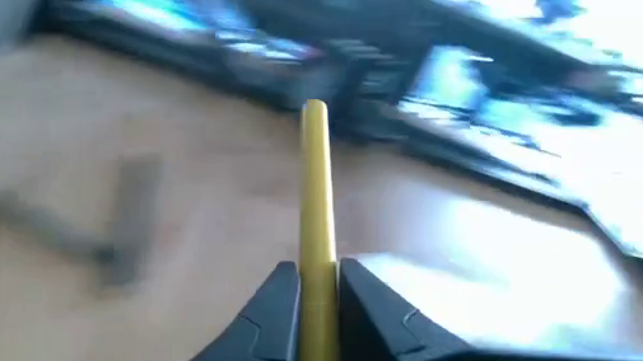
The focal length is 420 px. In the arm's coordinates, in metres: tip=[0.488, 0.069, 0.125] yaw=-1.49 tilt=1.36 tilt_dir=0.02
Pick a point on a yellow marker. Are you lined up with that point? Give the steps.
Yellow marker: pixel (316, 219)
Where the gripper would land if it went straight down: (309, 278)
Gap right in the picture ≈ -0.002 m
Gap up in the picture ≈ 0.008 m
Picture right, in the arm's axes = (cos(yaw), sin(yaw)) = (cos(-1.49), sin(-1.49)) = (0.081, -0.997)
Picture up, in the arm's axes = (-sin(yaw), cos(yaw)) = (0.997, 0.081)
Move = gap right × picture right + gap up × picture up = -0.002 × (0.081, -0.997) + 0.008 × (0.997, 0.081) = (0.008, 0.003) m
New position = tip + move = (0.488, 0.069) + (0.008, 0.003) = (0.496, 0.072) m
Length of the move = √(0.008² + 0.003²) = 0.009 m
Lined up (within 0.02 m)? 0.009 < 0.02, so yes
